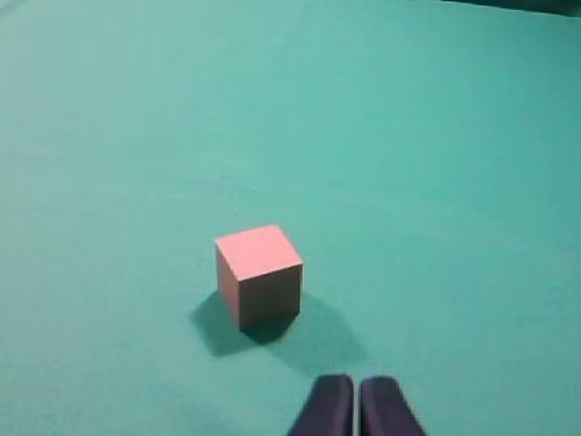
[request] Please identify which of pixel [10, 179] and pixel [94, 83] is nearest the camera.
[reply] Pixel [10, 179].
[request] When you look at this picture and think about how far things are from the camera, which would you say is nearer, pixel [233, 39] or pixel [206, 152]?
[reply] Pixel [206, 152].
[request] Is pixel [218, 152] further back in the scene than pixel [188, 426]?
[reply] Yep.
